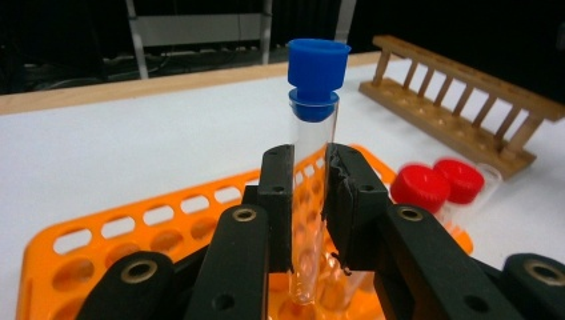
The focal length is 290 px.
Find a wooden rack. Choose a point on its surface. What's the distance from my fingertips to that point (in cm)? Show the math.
Where the fingertips would meet: pixel (307, 179), depth ≈ 11.4 cm
Wooden rack: pixel (483, 146), depth ≈ 35.1 cm
Ahead = object depth - fingertip depth = 35.1 - 11.4 = 23.7 cm
Right of the fingertips ≈ 23.5 cm
Down from the fingertips ≈ -2.5 cm
Distance = √(ahead² + right² + down²) = √(23.7² + 23.5² + (-2.5)²) = 33.5 cm
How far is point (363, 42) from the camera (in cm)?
147.8
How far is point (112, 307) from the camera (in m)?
0.048
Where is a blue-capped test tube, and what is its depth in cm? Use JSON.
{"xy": [316, 56], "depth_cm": 6.4}
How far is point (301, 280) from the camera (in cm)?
10.3
